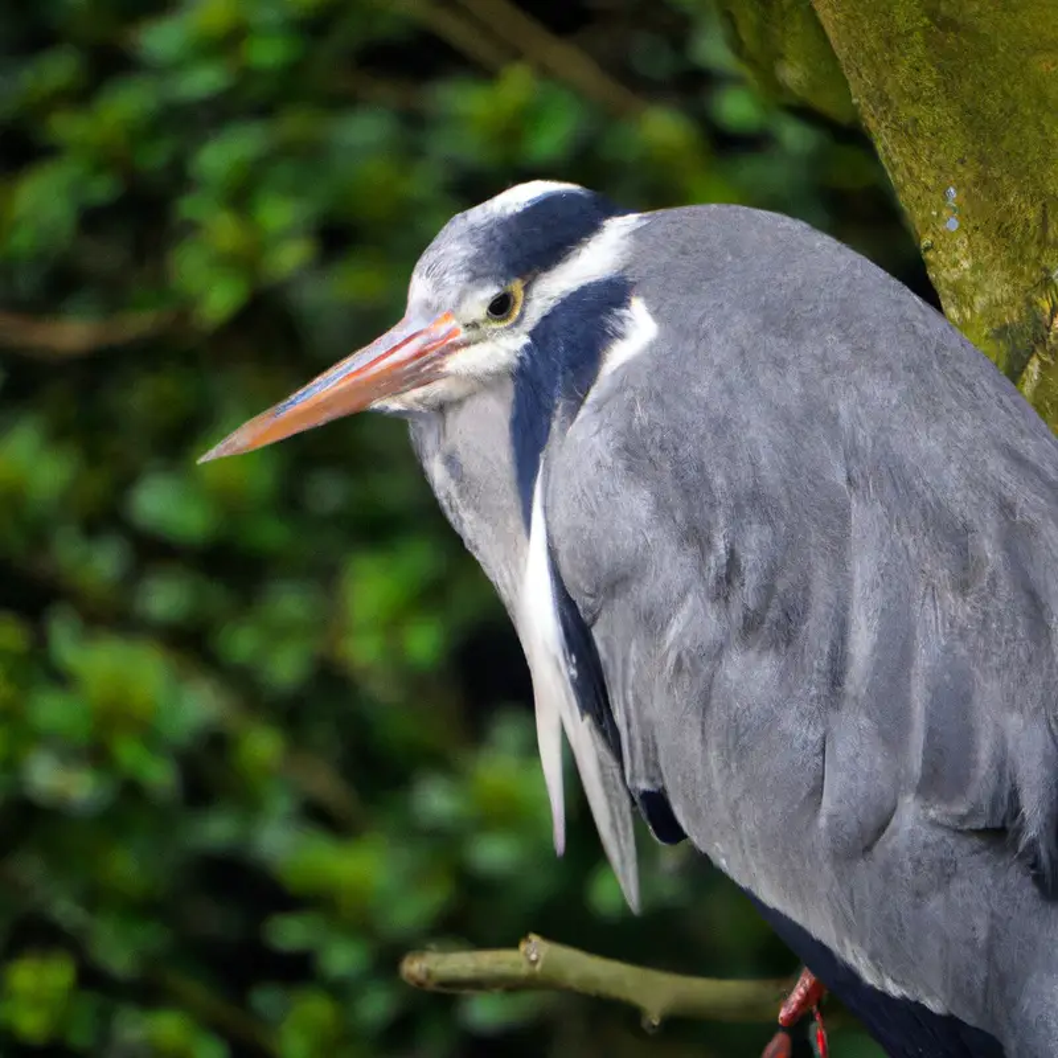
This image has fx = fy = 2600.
> distance from camera to the twig at (594, 981) (cm)? Leave out the unit.
103
